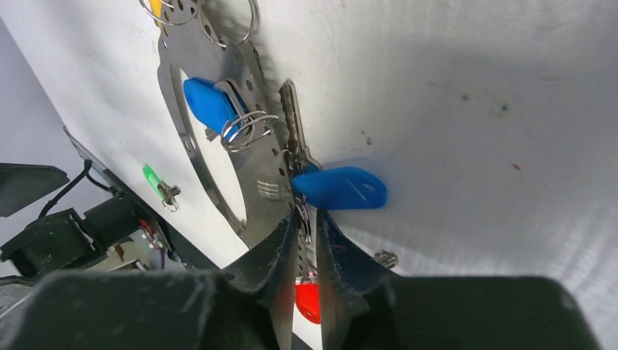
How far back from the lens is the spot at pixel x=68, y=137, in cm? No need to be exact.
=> 66 cm.
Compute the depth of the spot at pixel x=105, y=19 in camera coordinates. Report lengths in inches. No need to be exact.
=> 8 in.
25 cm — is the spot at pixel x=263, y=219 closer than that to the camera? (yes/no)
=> Yes.
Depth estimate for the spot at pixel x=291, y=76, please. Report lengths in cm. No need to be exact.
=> 12 cm.
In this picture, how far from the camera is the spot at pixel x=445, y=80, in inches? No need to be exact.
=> 3 in.
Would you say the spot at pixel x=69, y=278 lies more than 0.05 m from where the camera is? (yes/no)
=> No.
